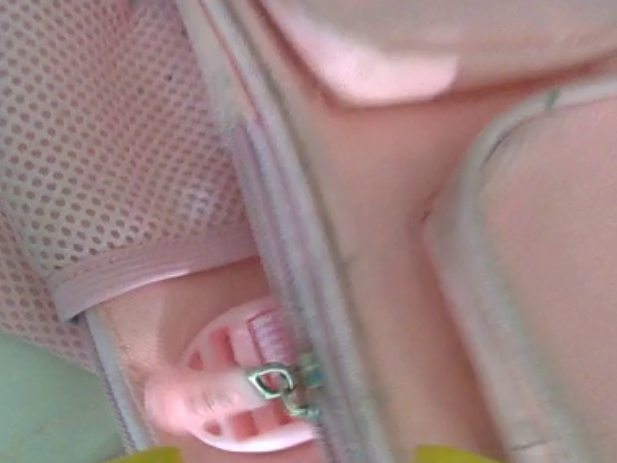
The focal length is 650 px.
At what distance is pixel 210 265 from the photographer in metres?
0.151

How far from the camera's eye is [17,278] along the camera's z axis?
16.4 centimetres

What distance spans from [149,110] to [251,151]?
3.4 centimetres

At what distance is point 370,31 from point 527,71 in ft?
0.159

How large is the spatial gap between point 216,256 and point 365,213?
0.037 m

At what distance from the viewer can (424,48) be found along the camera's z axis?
15.5cm

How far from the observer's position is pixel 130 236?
5.83 inches

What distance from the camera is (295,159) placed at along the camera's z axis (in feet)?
0.452

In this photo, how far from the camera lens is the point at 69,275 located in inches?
5.71

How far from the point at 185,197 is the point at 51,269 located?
3.5cm

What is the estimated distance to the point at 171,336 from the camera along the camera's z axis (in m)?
0.149

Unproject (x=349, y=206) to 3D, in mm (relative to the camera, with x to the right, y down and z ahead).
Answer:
(9, -5, 142)

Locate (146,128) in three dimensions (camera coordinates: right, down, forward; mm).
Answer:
(-40, -25, 158)

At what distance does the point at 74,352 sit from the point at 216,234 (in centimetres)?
5.3

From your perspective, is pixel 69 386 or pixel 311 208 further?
pixel 69 386

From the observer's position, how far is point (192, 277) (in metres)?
0.152

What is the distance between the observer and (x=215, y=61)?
147 millimetres

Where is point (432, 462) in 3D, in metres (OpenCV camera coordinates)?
(0.016, 0.030, 0.084)

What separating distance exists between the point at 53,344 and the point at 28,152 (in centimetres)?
5.1
